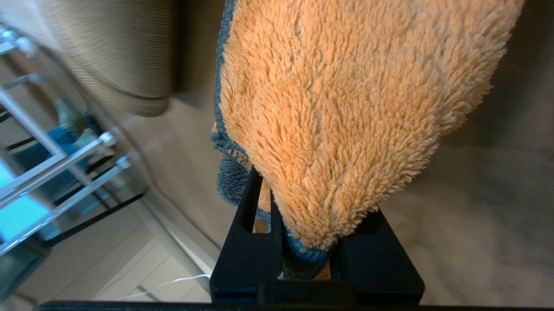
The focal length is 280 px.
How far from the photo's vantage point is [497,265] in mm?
175

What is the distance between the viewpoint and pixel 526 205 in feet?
0.46

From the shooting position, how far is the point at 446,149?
0.15m

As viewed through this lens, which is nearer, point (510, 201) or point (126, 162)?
point (510, 201)

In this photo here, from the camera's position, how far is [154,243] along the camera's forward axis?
1889 mm

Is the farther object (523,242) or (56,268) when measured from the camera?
(56,268)

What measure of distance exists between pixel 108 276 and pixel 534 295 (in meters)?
2.10

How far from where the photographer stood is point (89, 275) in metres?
1.66

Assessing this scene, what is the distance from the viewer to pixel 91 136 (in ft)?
3.70

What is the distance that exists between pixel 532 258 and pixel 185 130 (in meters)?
0.38

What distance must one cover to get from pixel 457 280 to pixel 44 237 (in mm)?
1739

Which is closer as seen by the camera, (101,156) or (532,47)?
(532,47)

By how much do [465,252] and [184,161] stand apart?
17.76 inches

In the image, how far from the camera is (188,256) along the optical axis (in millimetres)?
2063

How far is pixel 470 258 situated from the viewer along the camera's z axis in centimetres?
18.9

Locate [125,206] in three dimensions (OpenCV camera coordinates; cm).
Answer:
(-91.2, 29.8, 167.0)

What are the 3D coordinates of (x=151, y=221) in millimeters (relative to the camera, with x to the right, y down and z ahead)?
(-830, 427, 1831)

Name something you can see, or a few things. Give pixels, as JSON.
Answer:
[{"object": "fluffy cloth", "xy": [346, 94]}, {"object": "metal rack", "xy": [56, 156]}]
